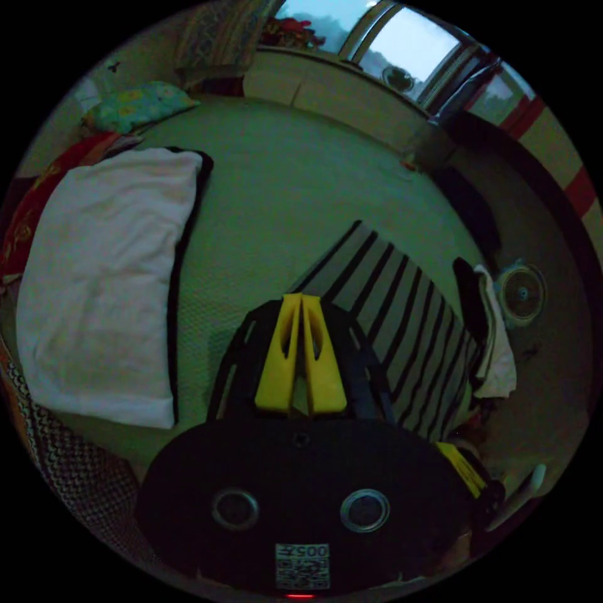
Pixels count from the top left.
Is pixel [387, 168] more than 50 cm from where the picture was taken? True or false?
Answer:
True.
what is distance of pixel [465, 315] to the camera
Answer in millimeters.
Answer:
The depth is 521 mm.
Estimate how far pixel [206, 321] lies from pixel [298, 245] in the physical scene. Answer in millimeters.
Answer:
Approximately 242 mm.
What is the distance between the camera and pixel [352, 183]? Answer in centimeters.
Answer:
Close to 58.0 cm.
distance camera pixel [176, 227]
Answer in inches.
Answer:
It's roughly 9.8 in from the lens.
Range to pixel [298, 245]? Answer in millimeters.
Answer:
Around 373 mm.
